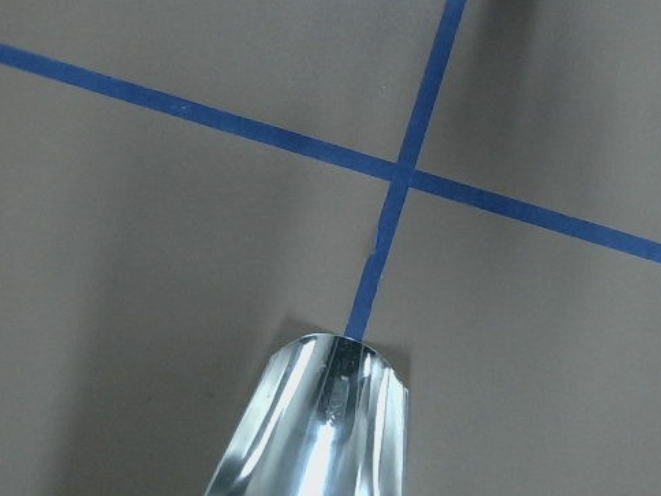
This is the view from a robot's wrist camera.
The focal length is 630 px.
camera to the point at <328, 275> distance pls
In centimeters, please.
32.7 cm
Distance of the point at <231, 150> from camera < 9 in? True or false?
false
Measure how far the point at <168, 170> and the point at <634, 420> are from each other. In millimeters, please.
274 mm
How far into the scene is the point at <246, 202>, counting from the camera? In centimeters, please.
32.6 cm
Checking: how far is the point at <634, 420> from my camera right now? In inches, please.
12.9 in
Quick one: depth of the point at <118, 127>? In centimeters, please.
32.6 cm
